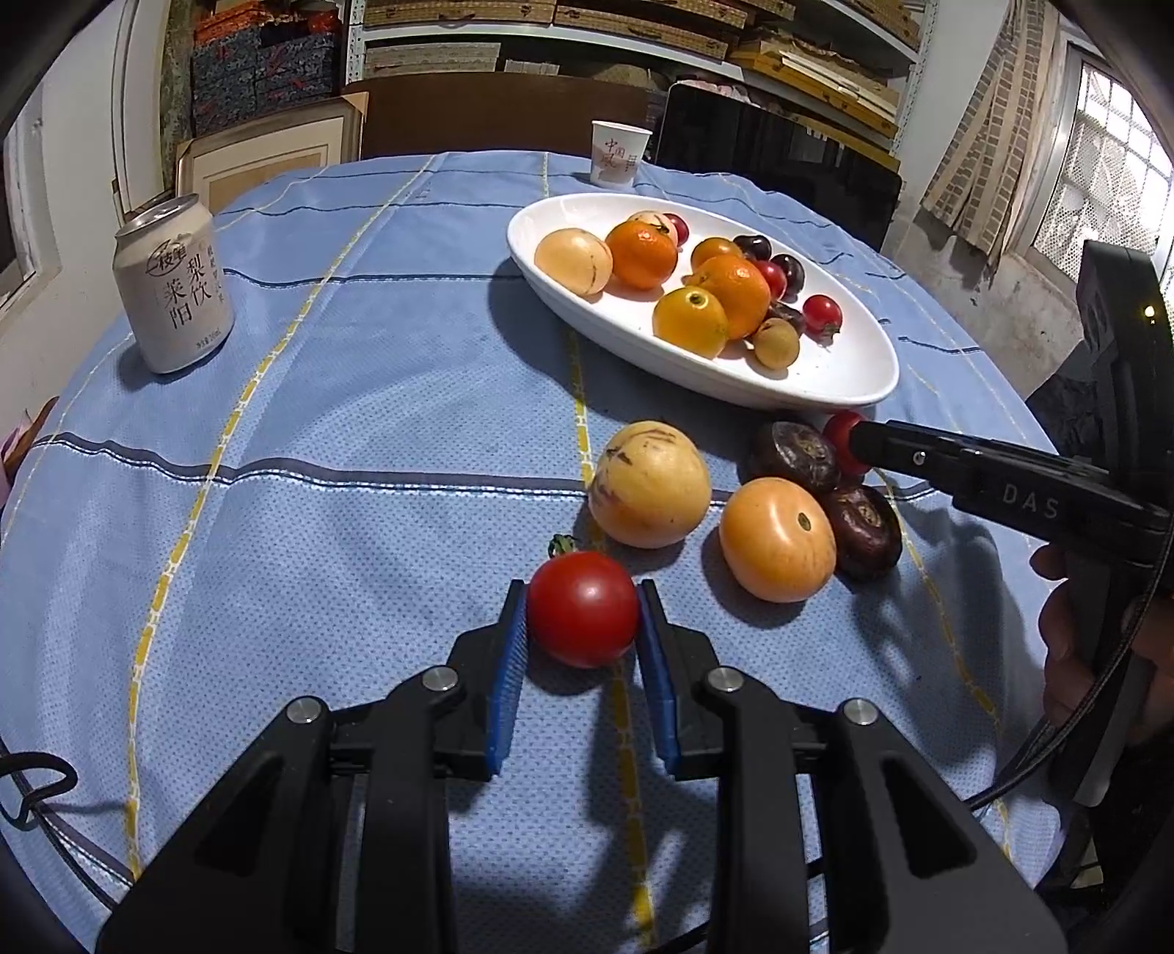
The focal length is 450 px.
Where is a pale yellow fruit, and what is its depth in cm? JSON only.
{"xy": [649, 485], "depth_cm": 12.9}
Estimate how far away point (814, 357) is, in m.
0.252
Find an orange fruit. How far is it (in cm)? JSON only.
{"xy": [775, 539], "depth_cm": 13.1}
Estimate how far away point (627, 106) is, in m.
0.991
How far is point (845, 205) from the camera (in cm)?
120.8
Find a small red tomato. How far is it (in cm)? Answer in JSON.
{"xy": [585, 612], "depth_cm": 10.6}
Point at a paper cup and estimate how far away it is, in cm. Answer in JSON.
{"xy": [618, 151], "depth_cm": 42.2}
